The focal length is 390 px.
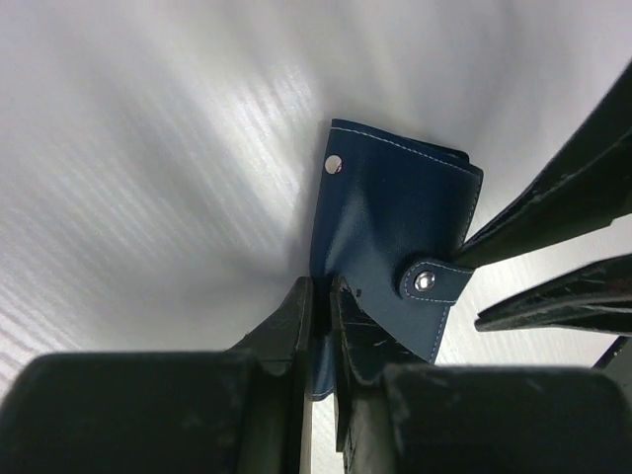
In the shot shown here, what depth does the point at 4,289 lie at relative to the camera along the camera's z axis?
4.19 inches

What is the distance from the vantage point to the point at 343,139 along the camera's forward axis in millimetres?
138

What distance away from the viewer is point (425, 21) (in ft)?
0.49

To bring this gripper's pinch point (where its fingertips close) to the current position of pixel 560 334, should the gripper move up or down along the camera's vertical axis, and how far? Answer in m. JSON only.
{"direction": "down", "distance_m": 0.046}

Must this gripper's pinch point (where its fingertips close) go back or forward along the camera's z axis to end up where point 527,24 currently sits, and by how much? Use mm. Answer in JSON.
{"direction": "forward", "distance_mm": 27}

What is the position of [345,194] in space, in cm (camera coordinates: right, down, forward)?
(0.9, -1.6, 14.1)

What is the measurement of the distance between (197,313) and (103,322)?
0.03m

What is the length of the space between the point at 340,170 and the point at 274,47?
1.81 inches

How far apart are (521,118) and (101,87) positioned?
181 millimetres

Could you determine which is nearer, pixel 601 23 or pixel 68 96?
pixel 68 96

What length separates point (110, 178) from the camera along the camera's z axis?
112 mm

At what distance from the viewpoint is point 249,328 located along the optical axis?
0.480 ft

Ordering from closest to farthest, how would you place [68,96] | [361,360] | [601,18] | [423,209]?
1. [361,360]
2. [68,96]
3. [423,209]
4. [601,18]

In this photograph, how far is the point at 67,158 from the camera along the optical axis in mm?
106

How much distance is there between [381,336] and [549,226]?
93 millimetres

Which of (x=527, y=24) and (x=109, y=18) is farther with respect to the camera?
(x=527, y=24)

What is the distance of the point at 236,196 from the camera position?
0.13m

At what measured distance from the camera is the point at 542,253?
0.737ft

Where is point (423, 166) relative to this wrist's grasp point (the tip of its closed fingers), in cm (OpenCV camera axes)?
(3.9, -4.7, 0.2)

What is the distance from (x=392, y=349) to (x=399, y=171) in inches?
3.25

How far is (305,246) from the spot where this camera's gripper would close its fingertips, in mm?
17

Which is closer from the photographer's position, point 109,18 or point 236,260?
point 109,18

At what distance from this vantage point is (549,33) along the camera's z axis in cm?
18.4

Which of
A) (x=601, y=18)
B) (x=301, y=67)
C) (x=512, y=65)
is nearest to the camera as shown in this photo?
(x=301, y=67)

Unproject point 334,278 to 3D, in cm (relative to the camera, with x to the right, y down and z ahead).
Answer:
(0.5, 1.5, 14.0)

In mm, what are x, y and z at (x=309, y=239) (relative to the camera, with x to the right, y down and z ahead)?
(-4, 1, 149)

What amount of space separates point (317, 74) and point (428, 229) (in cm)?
7.5
